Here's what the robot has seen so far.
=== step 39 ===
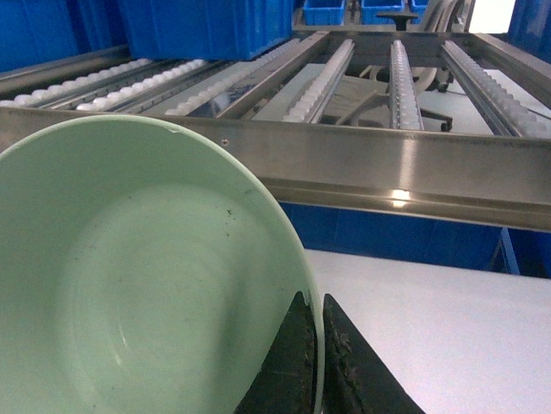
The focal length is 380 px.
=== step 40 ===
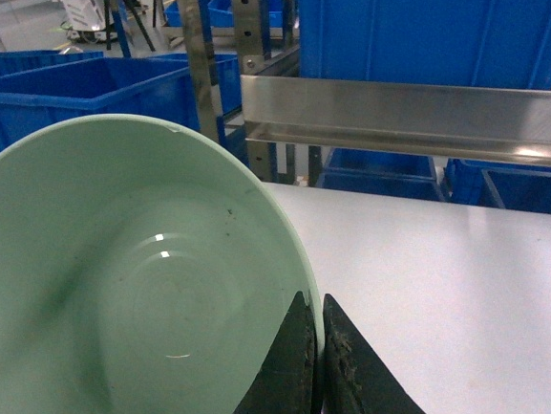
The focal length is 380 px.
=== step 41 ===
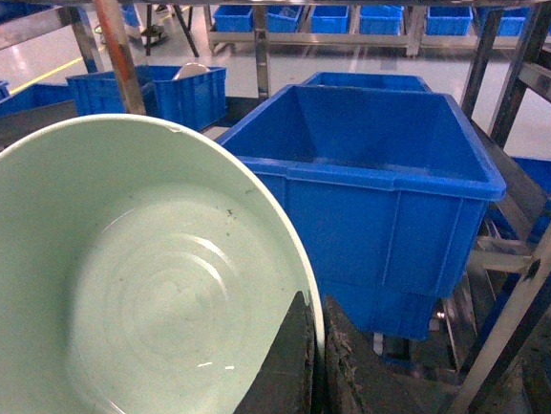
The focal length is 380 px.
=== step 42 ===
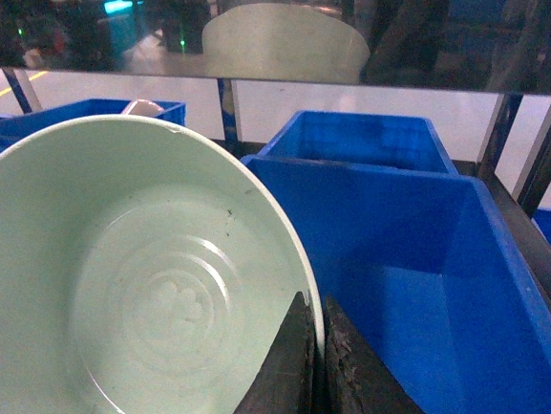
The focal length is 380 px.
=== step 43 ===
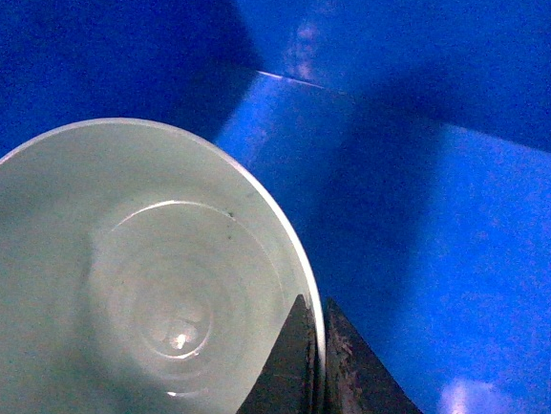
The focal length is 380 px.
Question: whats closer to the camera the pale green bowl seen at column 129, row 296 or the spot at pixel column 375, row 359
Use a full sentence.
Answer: Of the pale green bowl seen at column 129, row 296 and the spot at pixel column 375, row 359, the camera is closer to the spot at pixel column 375, row 359.

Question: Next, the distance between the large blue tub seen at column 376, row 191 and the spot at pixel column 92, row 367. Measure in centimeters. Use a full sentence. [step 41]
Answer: The spot at pixel column 92, row 367 lies at a distance from the large blue tub seen at column 376, row 191 of about 36.1 centimetres.

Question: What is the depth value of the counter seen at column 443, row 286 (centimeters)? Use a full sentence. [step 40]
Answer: The estimated depth of the counter seen at column 443, row 286 from the camera is 47.4 centimetres.

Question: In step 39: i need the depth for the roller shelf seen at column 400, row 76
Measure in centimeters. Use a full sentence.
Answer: Looking through the camera, the roller shelf seen at column 400, row 76 is about 77.3 centimetres away.

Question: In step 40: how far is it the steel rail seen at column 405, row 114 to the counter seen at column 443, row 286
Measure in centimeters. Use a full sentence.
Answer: The segment joining the steel rail seen at column 405, row 114 and the counter seen at column 443, row 286 has a length of 23.8 centimetres.

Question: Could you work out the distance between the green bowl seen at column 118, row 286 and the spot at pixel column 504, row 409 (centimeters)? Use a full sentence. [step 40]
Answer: Measured in 3D, the distance from the green bowl seen at column 118, row 286 to the spot at pixel column 504, row 409 is 37.8 centimetres.

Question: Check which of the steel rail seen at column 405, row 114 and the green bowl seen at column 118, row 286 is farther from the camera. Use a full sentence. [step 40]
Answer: Of the steel rail seen at column 405, row 114 and the green bowl seen at column 118, row 286, the more distant from the viewpoint is the steel rail.

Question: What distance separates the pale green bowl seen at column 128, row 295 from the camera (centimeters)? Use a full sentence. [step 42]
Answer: The distance between the camera and the pale green bowl seen at column 128, row 295 comes out to 14.1 centimetres.

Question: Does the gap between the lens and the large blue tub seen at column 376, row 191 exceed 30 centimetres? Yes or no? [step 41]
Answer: Yes.

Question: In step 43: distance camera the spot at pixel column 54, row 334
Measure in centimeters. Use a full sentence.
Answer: The camera is separated from the spot at pixel column 54, row 334 by 13.8 centimetres.

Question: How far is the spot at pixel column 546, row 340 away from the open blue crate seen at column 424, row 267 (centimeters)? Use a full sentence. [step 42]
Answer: A string stretched from the spot at pixel column 546, row 340 to the open blue crate seen at column 424, row 267 would measure 33.4 centimetres.

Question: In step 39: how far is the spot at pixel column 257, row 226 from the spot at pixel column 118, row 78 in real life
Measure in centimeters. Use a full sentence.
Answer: Taking depth into account, the spot at pixel column 118, row 78 and the spot at pixel column 257, row 226 are 86.7 centimetres apart.

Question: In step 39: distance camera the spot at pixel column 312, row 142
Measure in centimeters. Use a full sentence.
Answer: From the lens, the spot at pixel column 312, row 142 is about 43.0 centimetres away.

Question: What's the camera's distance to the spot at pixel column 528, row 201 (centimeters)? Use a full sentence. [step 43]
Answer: The distance between the lens and the spot at pixel column 528, row 201 is 28.7 centimetres.

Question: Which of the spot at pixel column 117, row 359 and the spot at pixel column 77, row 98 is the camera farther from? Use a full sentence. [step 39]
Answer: Measured from the camera, the farther of the spot at pixel column 117, row 359 and the spot at pixel column 77, row 98 is the spot at pixel column 77, row 98.

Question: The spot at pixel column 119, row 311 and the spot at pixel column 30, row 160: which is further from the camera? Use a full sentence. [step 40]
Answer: Between the spot at pixel column 119, row 311 and the spot at pixel column 30, row 160, the object deeper in the scene is the spot at pixel column 119, row 311.

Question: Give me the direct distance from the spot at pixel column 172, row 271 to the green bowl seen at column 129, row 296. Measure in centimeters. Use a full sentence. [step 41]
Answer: Measured point to point, the spot at pixel column 172, row 271 and the green bowl seen at column 129, row 296 are 2.0 centimetres apart.

